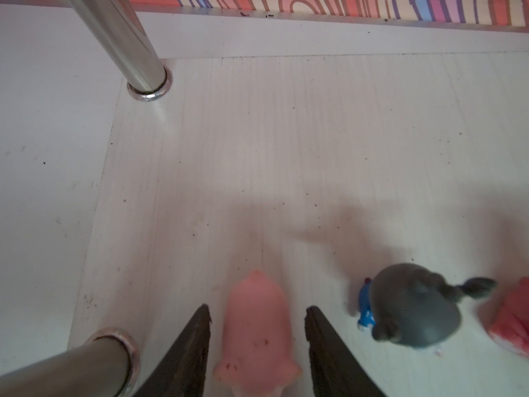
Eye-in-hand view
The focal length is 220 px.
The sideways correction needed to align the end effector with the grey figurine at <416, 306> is 55mm right.
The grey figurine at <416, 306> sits 77mm from the camera.
